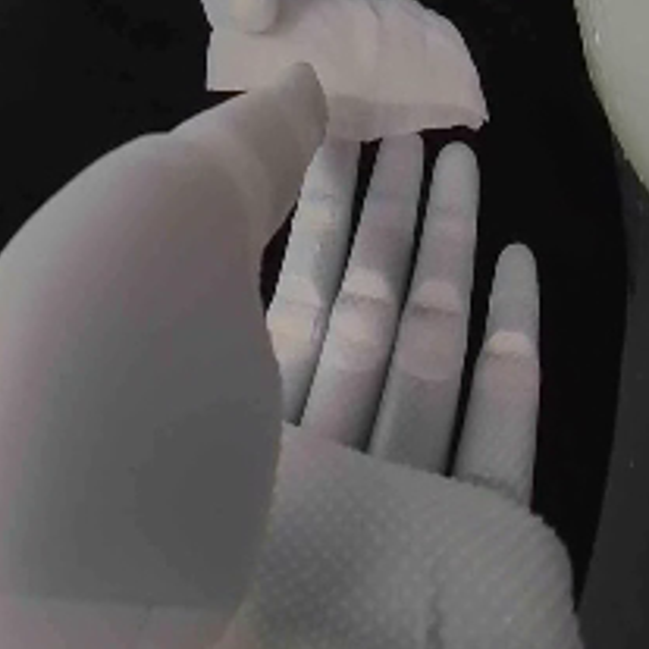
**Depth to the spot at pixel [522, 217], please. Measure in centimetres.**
63.8 cm

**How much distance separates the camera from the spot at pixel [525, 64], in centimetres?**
67.0 cm

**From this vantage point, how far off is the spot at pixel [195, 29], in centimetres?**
66.3 cm

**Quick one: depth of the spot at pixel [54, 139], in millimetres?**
637 mm

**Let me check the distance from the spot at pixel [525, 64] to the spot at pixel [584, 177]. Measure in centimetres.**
18.5 cm

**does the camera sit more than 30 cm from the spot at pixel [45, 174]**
yep

